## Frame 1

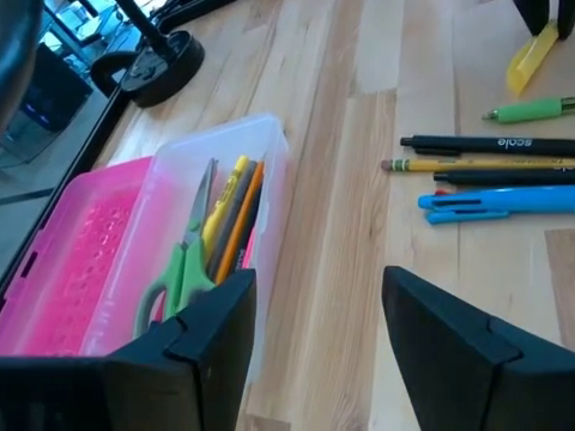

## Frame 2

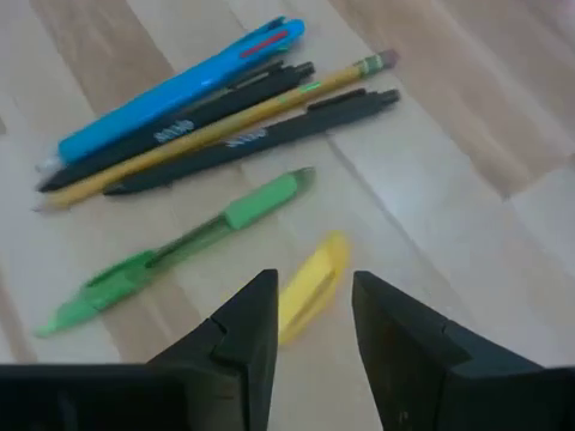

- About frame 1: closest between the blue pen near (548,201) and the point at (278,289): blue pen near (548,201)
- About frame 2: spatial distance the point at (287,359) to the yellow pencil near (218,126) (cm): 11
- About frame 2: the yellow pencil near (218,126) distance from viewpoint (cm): 19
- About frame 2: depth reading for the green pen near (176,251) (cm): 17
